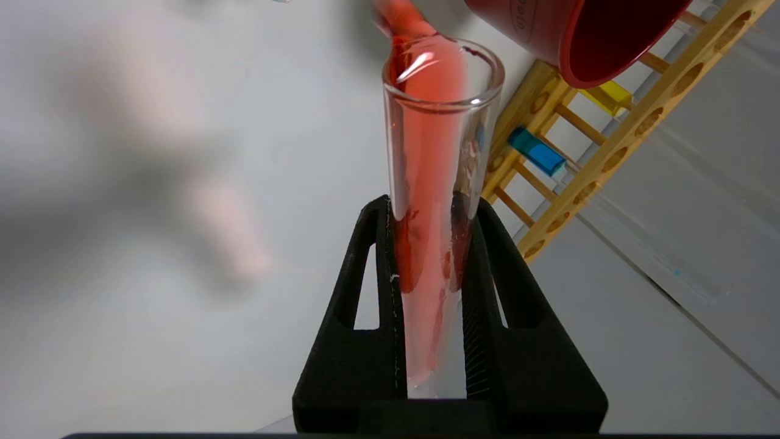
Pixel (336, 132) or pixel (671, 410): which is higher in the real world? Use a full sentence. Of pixel (336, 132) and pixel (671, 410), pixel (671, 410) is higher.
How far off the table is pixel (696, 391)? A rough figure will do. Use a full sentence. Measured up from the table, pixel (696, 391) is at 27 centimetres.
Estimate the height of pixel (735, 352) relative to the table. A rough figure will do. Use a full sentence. Pixel (735, 352) is 26 centimetres above the table.
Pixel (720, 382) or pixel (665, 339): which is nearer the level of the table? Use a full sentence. The one that's lower is pixel (665, 339).
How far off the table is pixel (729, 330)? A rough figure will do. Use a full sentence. Pixel (729, 330) is 25 centimetres above the table.
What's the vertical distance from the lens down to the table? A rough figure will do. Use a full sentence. The camera is 16 centimetres above the table.
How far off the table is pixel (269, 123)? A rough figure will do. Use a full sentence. Relative to the table, the height of pixel (269, 123) is 0 centimetres.
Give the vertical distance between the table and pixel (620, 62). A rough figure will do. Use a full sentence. Pixel (620, 62) is 9 centimetres above the table.
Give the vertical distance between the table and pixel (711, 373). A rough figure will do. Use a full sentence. Pixel (711, 373) is 27 centimetres above the table.
